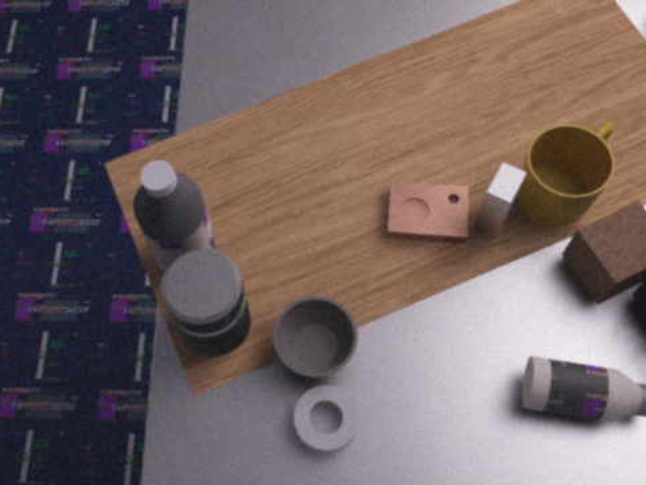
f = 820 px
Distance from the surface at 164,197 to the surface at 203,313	0.109 meters
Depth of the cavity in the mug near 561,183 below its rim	0.070 meters
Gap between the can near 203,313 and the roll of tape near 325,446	0.082 meters
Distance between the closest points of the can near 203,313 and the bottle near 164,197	0.013 meters
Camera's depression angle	65°
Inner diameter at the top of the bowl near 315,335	0.074 meters
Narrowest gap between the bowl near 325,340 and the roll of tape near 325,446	0.009 meters
